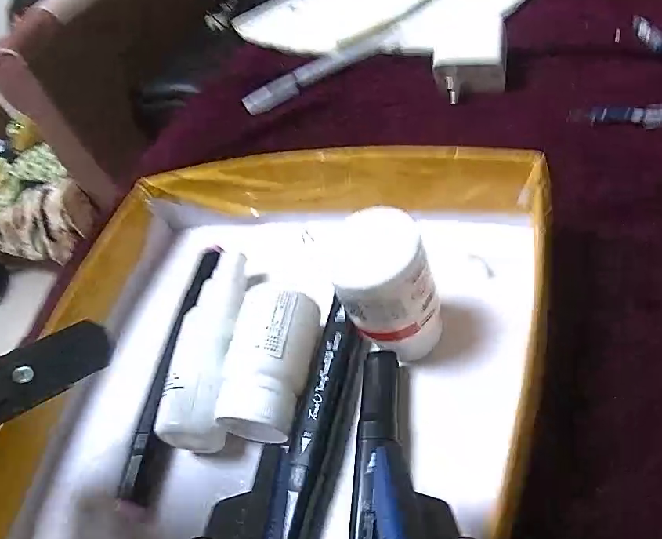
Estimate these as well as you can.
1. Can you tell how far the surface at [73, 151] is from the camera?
117.1 cm
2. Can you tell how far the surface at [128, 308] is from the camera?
26.6 cm
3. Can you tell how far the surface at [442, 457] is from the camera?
15.6 cm
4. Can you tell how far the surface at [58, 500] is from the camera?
20.0 cm
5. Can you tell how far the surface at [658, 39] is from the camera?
26.1 cm
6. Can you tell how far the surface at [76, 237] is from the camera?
146.8 cm
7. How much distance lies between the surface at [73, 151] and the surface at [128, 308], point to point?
113.8 cm
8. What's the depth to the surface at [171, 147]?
38.2 cm
